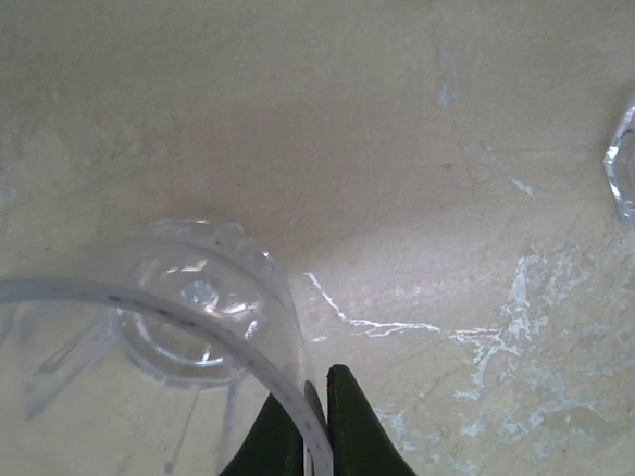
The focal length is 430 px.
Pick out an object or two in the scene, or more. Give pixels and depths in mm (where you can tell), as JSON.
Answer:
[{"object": "held clear cup", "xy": [199, 310]}, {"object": "bench", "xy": [422, 125], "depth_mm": 145}]

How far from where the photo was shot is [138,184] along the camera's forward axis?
142mm

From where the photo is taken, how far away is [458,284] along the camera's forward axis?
0.160 meters

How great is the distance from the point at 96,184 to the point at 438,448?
16.8cm

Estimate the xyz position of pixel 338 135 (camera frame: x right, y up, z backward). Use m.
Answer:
(0.007, 0.035, -0.144)

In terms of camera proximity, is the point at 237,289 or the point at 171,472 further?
the point at 171,472

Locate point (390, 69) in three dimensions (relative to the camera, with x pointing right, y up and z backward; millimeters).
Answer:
(24, 56, -140)

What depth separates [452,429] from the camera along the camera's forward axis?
0.175m

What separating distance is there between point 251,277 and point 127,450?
92 millimetres

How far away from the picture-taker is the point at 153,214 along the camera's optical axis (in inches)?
5.71

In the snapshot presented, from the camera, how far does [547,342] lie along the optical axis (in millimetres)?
168

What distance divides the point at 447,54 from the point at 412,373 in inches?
4.61

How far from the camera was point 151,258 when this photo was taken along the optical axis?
0.143m

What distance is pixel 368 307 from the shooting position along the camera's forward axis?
159 mm

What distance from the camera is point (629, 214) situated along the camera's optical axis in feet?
0.517

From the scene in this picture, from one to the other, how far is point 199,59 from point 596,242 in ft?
0.512
